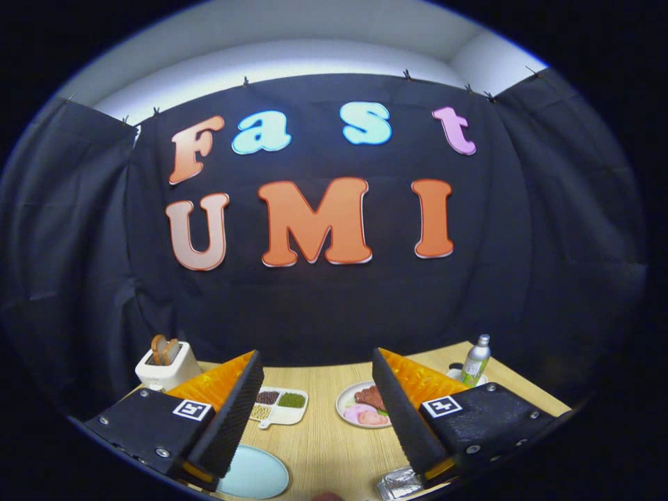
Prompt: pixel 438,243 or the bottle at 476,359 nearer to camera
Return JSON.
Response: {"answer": "bottle at 476,359"}

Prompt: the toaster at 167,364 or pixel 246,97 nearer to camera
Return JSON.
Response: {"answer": "toaster at 167,364"}

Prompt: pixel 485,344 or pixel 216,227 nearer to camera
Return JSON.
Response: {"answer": "pixel 485,344"}

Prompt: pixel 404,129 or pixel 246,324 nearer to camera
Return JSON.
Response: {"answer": "pixel 404,129"}

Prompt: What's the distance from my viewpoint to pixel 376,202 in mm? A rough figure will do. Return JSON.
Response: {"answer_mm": 655}

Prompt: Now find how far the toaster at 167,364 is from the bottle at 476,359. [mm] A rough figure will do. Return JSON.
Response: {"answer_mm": 747}

